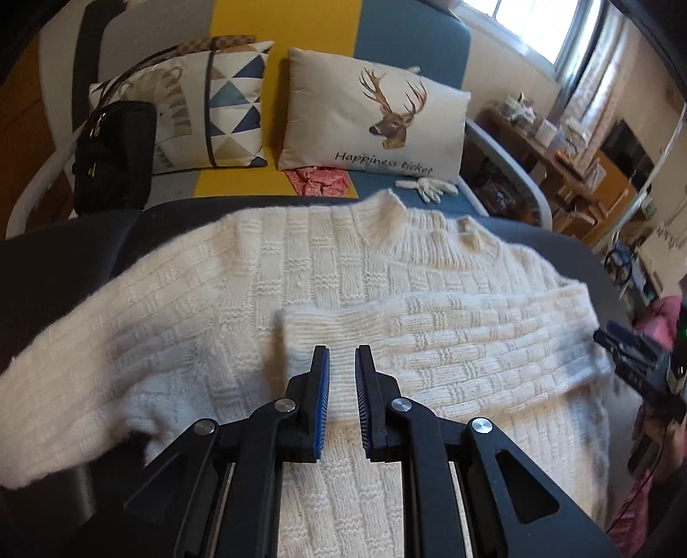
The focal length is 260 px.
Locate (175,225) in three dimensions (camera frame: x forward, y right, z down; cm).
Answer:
(20.9, -15.3, -5.6)

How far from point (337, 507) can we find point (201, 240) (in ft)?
0.663

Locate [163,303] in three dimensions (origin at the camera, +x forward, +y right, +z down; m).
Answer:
(0.150, -0.120, 0.012)

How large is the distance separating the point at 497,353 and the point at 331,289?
14.4cm

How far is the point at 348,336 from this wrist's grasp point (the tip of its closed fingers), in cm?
3.6

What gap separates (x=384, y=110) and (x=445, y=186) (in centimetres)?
27.7

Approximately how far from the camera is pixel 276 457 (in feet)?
0.207

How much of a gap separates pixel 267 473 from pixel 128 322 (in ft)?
0.508

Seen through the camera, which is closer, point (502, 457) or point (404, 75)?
point (502, 457)

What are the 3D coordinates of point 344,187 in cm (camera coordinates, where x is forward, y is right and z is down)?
(57.6, 1.2, -22.6)

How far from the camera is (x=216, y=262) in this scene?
0.176m

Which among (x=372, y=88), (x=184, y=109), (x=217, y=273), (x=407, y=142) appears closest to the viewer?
(x=217, y=273)

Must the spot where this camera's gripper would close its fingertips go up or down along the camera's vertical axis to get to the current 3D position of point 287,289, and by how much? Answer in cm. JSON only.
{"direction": "up", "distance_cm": 3.2}

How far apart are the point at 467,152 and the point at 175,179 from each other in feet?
4.113

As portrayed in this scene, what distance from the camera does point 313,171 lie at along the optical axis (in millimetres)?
576

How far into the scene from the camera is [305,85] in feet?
1.520

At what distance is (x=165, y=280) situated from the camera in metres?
0.157

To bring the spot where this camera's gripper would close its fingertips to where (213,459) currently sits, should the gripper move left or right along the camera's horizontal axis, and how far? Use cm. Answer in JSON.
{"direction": "left", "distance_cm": 3.5}

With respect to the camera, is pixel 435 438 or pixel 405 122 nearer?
pixel 435 438

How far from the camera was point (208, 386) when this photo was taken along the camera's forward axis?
0.436 ft

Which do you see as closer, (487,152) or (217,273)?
(217,273)

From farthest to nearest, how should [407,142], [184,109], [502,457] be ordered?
[407,142], [184,109], [502,457]

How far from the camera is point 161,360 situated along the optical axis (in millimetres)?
130

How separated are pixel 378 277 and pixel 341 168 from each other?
492mm

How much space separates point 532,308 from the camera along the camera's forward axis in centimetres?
21.6

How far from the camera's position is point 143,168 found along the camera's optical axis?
15.45 inches

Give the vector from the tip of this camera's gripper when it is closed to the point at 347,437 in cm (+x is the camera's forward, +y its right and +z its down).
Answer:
(0.4, 0.5, 5.4)
